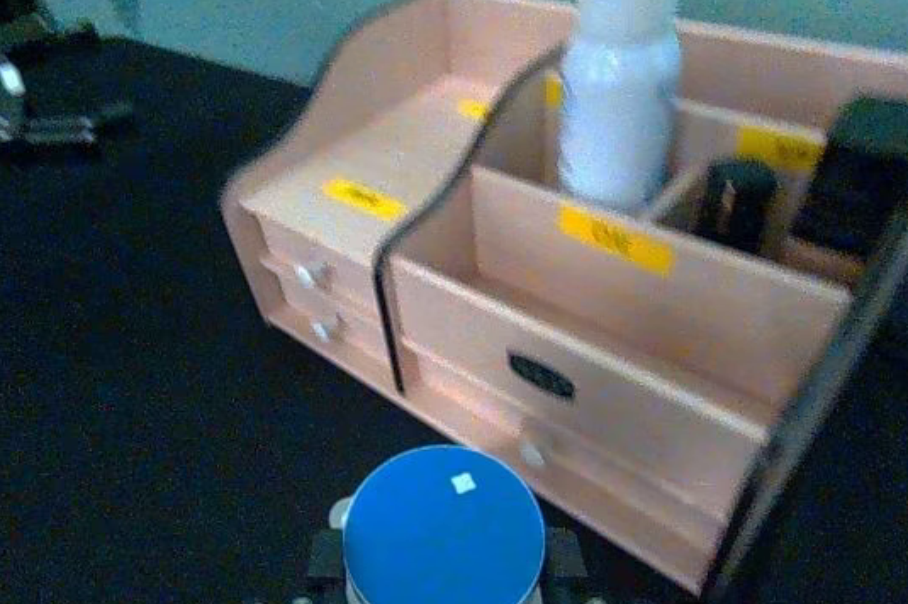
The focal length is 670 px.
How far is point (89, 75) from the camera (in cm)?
73.9
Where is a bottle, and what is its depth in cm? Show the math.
Location: (623, 58)
Endpoints: (562, 71), (677, 76)
Size in pixels = √((677 − 562)² + (76 − 71)²) = 115 px
Physical size ≈ 4.2 cm
Distance from the camera = focal length × physical size ÷ size in pixels = 670 × 4.2 ÷ 115 = 24.5 cm
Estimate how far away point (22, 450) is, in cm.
35.3
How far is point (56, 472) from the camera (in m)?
0.340
